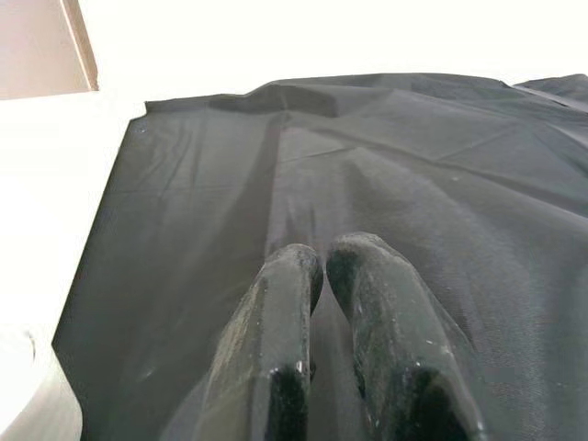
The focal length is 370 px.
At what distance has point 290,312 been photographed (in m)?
0.063

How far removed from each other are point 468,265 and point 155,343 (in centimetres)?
12.3

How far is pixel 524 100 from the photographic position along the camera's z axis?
401 millimetres

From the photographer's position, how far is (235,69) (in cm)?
49.7

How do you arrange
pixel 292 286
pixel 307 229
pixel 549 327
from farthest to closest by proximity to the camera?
pixel 307 229
pixel 549 327
pixel 292 286

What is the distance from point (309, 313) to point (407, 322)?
17 millimetres

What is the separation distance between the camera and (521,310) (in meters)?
0.120

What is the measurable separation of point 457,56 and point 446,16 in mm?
49

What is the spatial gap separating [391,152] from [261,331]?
0.746 feet

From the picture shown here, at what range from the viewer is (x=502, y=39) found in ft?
1.517

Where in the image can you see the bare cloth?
[275, 165]

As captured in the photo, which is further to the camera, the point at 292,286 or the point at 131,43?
the point at 131,43

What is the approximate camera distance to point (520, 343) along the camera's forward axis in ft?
0.365

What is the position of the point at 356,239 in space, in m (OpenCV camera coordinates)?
(0.015, 0.006, 0.090)

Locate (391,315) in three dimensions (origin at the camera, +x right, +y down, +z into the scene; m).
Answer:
(0.017, 0.017, 0.063)

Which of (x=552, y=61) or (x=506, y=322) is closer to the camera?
(x=506, y=322)

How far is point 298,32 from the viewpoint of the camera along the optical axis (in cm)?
46.9

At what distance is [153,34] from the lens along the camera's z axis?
49.2 centimetres
